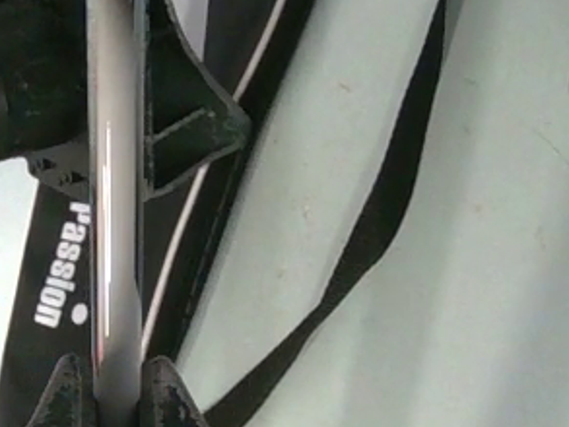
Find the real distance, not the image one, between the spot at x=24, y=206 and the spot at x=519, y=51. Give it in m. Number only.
0.285
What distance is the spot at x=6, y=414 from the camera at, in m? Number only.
0.418
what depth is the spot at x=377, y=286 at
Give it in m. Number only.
0.340
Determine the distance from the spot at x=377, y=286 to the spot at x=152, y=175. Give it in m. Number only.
0.099
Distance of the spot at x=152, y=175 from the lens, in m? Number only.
0.315
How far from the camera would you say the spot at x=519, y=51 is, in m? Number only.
0.333
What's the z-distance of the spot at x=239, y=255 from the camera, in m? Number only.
0.383
